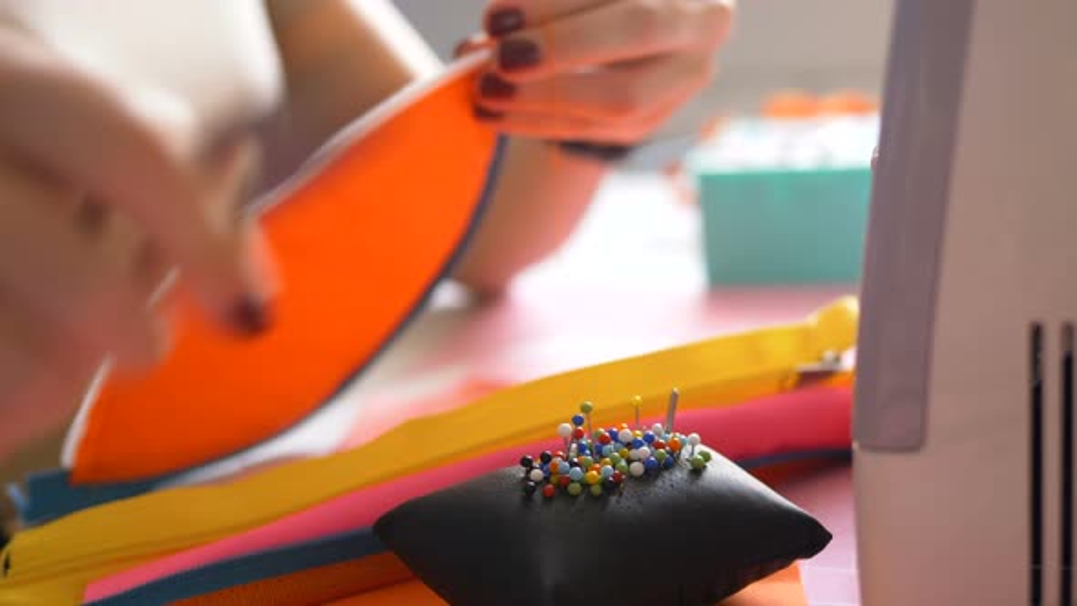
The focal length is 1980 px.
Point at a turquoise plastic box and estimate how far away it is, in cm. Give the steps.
Pixel: (784, 212)
Endpoints: (703, 219), (867, 205)
Span in the image = sqrt((867 - 703)^2 + (219 - 205)^2) = 165 px
Physical span ≈ 12.0 cm
Depth = focal length * physical span / span in the image = 1980 * 12.0 / 165 = 144.0 cm
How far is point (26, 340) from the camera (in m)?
0.74
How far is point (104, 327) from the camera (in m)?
0.74
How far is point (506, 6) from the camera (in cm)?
104.5
